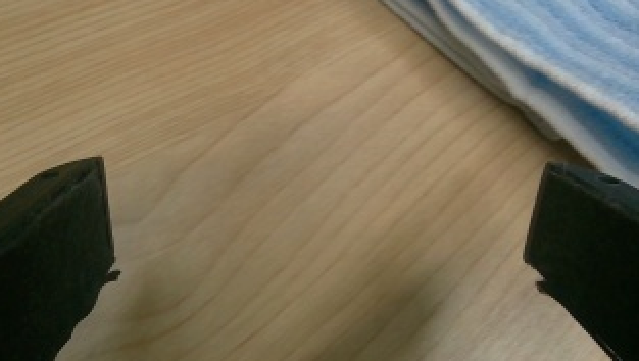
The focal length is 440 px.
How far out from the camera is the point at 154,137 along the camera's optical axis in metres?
0.131

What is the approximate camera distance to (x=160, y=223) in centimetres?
12.0

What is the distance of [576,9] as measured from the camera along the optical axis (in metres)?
0.182

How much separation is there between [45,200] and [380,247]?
0.289 ft

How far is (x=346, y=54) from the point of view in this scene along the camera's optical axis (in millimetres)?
157

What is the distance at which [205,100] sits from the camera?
14.0 centimetres

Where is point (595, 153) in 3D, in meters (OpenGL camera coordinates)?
(0.088, 0.009, -0.151)

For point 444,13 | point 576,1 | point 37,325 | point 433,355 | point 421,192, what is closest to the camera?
point 37,325

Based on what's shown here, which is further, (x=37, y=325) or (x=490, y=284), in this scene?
(x=490, y=284)

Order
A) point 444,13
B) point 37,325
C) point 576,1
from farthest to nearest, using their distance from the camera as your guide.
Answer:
point 576,1 > point 444,13 > point 37,325

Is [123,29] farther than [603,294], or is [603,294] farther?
[123,29]

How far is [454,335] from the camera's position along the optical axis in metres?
0.121

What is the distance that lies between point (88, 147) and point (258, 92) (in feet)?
0.181

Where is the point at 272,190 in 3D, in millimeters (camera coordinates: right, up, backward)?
(-14, -3, -130)

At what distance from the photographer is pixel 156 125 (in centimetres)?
13.3

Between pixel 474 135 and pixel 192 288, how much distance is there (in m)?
0.101

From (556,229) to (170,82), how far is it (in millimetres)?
115

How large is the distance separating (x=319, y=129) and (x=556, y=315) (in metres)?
0.085

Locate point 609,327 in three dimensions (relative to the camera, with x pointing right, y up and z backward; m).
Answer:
(0.049, -0.025, -0.080)

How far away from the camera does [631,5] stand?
18.8 centimetres

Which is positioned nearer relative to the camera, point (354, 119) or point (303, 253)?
point (303, 253)

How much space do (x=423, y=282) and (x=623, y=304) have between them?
5.4cm

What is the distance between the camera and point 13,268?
5.7cm
